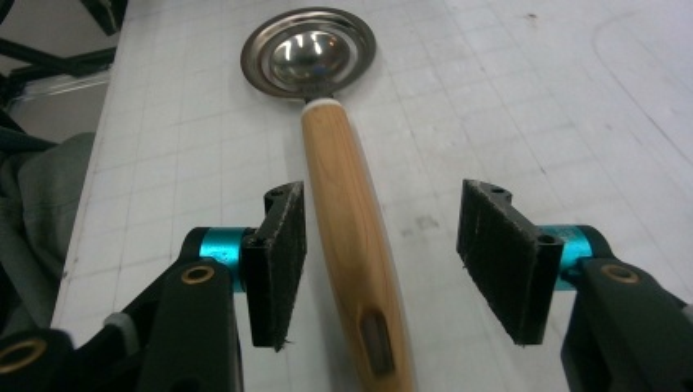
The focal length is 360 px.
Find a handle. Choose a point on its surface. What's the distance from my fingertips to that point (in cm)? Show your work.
Where the fingertips would meet: at (375, 216), depth ≈ 11.2 cm
Handle: at (344, 221), depth ≈ 13.4 cm
Forward = object depth - fingertip depth = 13.4 - 11.2 = 2.2 cm
Right of the fingertips ≈ -1.0 cm
Down from the fingertips ≈ 0.3 cm
Total distance = sqrt(forward^2 + right^2 + down^2) = sqrt(2.2^2 + (-1.0)^2 + 0.3^2) = 2.4 cm
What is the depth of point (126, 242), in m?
0.163
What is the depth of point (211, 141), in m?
0.187
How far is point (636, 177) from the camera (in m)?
0.146
